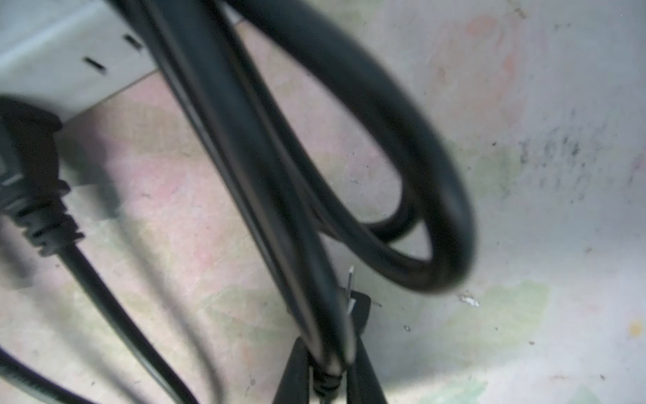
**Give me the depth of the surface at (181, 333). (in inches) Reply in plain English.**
Looking through the camera, the surface at (181, 333) is about 4 in away.

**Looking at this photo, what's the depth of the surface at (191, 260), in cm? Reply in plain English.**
The estimated depth of the surface at (191, 260) from the camera is 9 cm.

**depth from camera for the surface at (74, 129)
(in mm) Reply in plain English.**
The distance from the camera to the surface at (74, 129) is 85 mm.

